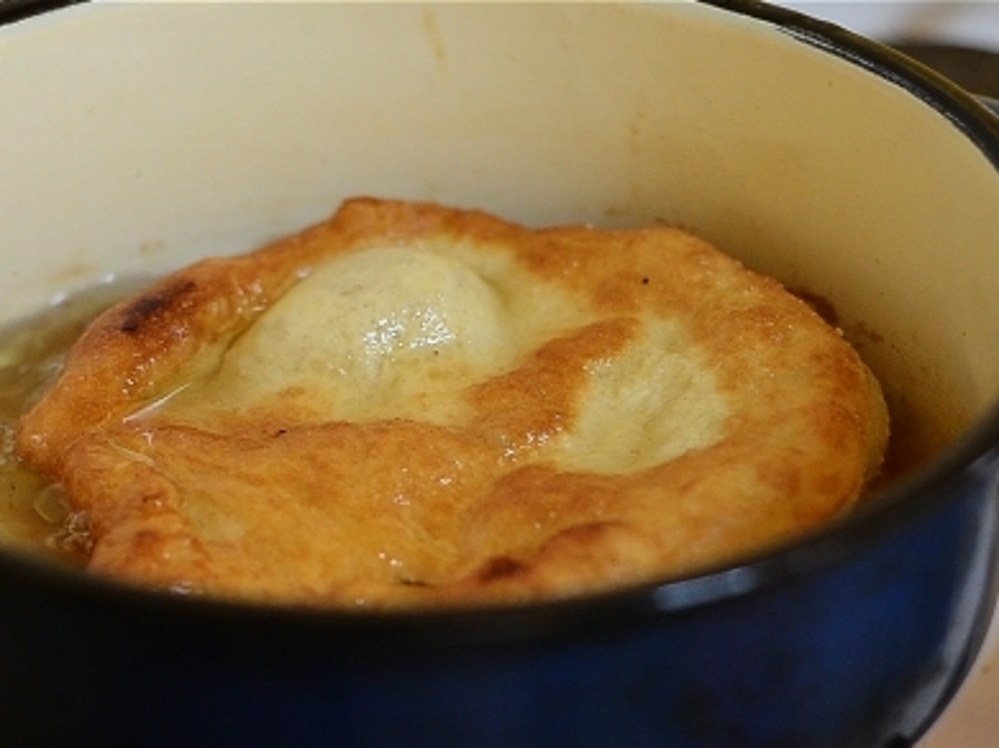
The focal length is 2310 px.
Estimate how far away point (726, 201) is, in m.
0.503
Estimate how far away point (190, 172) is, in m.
0.521
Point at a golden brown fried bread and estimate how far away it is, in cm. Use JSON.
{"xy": [449, 416], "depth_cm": 44.0}
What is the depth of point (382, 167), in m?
0.526
